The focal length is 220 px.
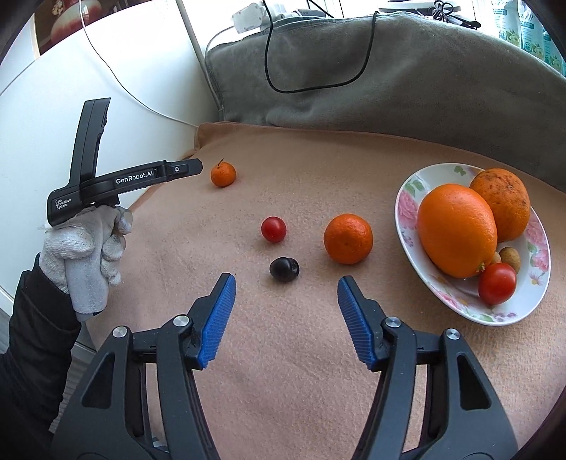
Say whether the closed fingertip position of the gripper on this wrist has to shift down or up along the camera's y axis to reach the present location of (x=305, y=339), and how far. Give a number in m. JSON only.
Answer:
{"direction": "down", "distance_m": 0.047}

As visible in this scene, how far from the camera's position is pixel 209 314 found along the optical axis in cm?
7.9

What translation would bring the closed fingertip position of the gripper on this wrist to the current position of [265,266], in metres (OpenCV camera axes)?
(-0.018, 0.003, 0.069)

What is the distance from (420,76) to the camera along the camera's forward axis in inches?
6.81

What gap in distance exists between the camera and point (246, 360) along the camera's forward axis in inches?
5.44

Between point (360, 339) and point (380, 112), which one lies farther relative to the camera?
point (380, 112)

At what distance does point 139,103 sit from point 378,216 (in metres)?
0.429

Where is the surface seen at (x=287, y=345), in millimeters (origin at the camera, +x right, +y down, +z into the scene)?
(2, 89, 141)

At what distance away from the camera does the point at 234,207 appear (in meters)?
0.268

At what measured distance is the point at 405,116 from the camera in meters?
0.223

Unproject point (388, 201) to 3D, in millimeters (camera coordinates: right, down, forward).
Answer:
(109, -23, 211)

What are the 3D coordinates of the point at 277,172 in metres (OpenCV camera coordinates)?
(-0.009, -0.070, 0.293)

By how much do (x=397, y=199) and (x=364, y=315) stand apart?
5.04 inches

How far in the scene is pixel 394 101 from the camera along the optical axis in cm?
21.5

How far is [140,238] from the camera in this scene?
0.907ft

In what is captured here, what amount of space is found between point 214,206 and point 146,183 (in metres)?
0.123

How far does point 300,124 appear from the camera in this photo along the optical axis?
334mm

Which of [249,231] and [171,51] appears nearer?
[249,231]

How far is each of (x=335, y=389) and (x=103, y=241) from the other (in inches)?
9.31

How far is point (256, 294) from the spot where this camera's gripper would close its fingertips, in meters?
0.060

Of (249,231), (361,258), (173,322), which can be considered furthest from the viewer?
(249,231)

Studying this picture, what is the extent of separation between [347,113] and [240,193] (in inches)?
7.31

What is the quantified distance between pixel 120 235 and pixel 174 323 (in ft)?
0.569

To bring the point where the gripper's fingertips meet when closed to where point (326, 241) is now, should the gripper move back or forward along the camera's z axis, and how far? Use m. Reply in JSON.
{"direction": "forward", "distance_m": 0.044}

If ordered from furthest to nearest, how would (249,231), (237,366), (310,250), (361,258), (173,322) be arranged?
(249,231) → (310,250) → (361,258) → (237,366) → (173,322)

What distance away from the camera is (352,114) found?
0.264 m

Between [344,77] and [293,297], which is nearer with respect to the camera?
[293,297]
